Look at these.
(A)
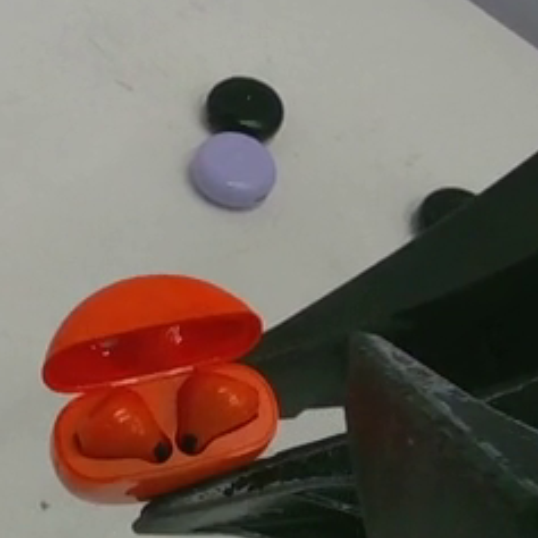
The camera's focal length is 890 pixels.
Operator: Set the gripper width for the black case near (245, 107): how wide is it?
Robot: About 4.6cm.
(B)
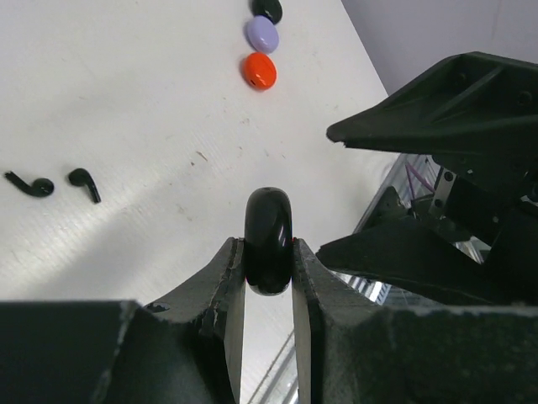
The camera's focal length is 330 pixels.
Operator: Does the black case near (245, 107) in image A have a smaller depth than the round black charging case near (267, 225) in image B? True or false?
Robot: False.
